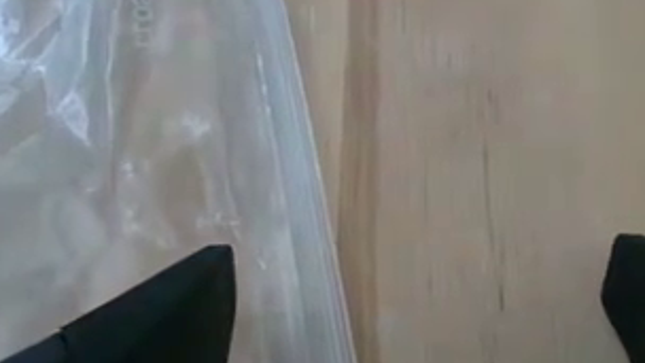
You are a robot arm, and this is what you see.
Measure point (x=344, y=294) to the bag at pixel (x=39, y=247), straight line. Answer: 64 mm
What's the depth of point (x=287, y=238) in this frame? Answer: 127 mm
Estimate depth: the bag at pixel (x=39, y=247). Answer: 140 mm
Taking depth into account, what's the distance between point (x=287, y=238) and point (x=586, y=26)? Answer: 70 mm
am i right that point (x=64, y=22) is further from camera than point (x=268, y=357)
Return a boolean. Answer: True
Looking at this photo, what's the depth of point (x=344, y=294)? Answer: 121 mm
